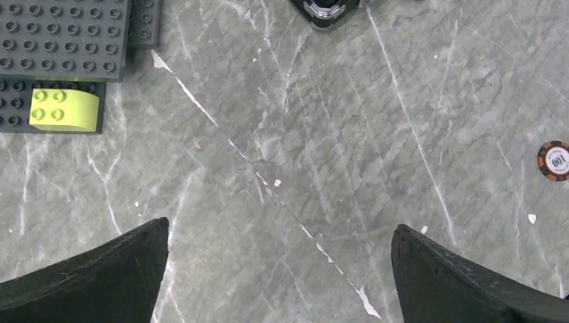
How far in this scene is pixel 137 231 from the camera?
5.06 inches

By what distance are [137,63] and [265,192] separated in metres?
0.174

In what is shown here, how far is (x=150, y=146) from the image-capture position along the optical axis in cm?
35.9

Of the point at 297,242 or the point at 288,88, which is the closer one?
the point at 297,242

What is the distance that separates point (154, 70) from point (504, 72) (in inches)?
13.58

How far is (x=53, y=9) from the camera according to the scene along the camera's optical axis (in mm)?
329

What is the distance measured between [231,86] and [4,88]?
0.657 ft

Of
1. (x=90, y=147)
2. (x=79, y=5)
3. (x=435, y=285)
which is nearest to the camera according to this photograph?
(x=435, y=285)

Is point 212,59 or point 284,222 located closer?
point 284,222

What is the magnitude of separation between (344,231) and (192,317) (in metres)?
0.154

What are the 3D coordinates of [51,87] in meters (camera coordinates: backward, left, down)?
(-0.350, 0.208, -0.065)

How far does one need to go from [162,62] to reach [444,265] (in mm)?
342

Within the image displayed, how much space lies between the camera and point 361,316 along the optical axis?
0.333 metres

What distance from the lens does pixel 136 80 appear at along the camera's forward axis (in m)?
0.371

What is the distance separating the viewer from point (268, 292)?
1.101ft

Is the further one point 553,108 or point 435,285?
point 553,108

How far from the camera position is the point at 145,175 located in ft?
1.160

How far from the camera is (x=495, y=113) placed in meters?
0.375

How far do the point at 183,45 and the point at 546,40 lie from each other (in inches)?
14.45

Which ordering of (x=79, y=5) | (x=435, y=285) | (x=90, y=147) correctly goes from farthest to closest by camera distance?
(x=90, y=147) > (x=79, y=5) > (x=435, y=285)

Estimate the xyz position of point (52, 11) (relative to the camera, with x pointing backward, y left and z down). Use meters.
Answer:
(-0.329, 0.192, -0.124)

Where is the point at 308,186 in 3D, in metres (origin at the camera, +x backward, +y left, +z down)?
(-0.356, -0.022, 0.023)

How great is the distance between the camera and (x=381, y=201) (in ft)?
1.163
